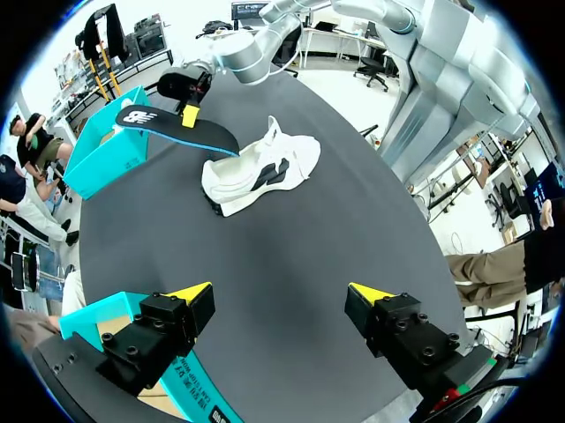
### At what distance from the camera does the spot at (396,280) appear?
34.7 cm

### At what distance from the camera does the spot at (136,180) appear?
41.0 cm

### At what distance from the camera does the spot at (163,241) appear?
35.1 cm

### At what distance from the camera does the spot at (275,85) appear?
63.3 cm

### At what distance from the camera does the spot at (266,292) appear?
32.8 cm

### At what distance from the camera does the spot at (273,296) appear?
32.6 cm

